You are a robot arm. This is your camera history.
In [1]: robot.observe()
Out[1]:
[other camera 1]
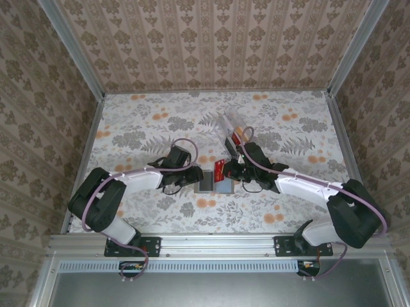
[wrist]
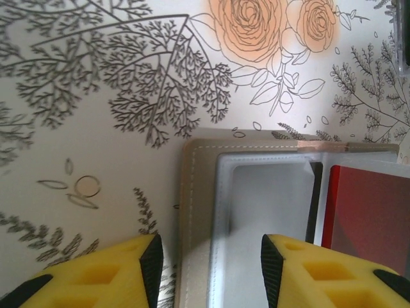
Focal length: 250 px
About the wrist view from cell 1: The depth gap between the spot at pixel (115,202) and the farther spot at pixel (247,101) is 2 cm.
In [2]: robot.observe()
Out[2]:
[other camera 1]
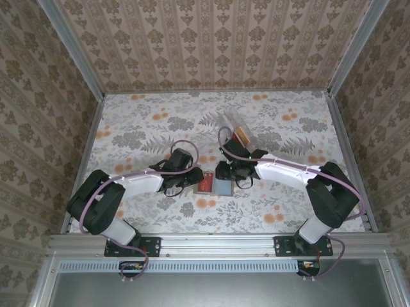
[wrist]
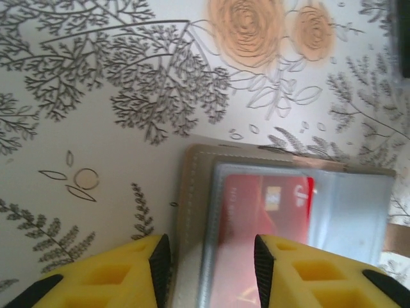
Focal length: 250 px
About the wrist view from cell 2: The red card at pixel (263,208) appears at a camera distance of 11 cm.
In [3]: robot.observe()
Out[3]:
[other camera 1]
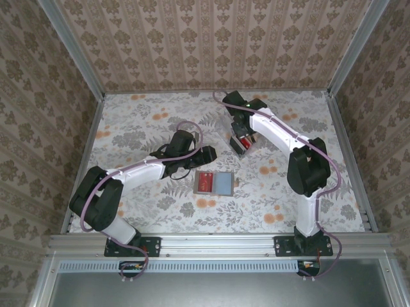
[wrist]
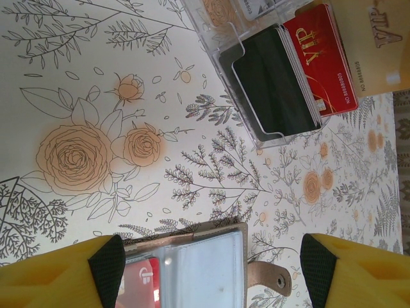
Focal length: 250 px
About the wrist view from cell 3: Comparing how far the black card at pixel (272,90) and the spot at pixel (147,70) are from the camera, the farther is the black card at pixel (272,90).
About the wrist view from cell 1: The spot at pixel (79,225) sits 8 cm from the camera.
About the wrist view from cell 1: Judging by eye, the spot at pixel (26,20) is 7 cm from the camera.
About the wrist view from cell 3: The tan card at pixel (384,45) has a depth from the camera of 19 cm.
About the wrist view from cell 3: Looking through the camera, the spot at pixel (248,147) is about 23 cm away.
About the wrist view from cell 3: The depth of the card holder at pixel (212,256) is 19 cm.
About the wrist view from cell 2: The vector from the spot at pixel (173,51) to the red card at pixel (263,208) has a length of 7 cm.
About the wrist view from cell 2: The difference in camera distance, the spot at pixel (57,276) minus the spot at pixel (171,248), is -4 cm.
